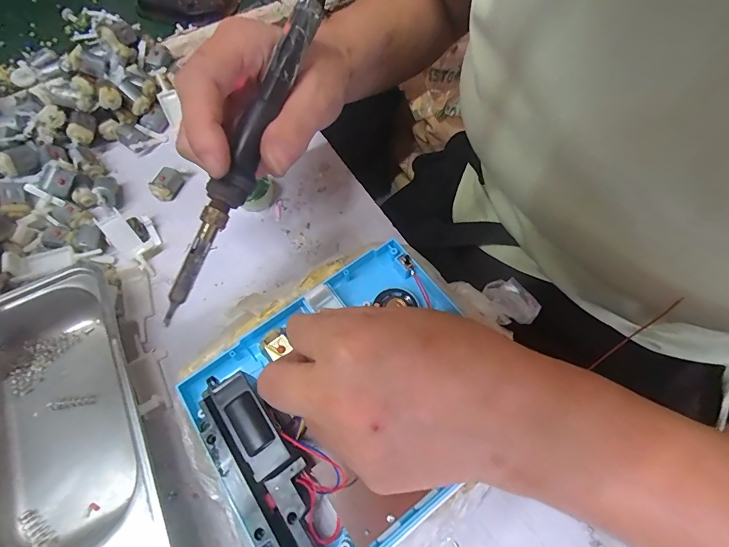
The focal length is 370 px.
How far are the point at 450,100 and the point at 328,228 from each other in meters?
0.634

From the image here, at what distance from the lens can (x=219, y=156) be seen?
0.165m

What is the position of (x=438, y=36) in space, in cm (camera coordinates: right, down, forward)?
(6.8, -22.2, 34.8)

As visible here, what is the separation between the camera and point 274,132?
0.179 m

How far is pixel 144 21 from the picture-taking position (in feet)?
1.357

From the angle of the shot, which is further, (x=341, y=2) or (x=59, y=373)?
(x=341, y=2)

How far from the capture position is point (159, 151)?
34.4 cm

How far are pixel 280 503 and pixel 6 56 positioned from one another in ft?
1.812

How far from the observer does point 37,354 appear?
25.4 cm

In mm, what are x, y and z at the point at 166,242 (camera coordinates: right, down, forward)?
(-165, -26, 303)

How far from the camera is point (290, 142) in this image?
18.2 centimetres

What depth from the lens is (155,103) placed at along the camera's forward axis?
0.350 meters

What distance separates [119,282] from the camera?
0.279 meters

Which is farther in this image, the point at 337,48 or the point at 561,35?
the point at 337,48

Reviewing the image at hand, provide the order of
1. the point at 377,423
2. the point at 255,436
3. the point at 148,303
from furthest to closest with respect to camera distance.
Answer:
1. the point at 148,303
2. the point at 255,436
3. the point at 377,423

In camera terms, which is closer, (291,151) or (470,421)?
(470,421)

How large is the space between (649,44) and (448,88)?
66.1cm

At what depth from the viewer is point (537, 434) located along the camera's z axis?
5.83 inches

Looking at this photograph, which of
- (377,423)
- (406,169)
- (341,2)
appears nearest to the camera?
(377,423)

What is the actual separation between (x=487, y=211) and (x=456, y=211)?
3.3 cm

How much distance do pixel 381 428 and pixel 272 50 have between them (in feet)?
0.619

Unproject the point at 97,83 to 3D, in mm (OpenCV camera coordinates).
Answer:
(-248, -176, 331)

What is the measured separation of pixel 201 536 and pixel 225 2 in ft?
1.712
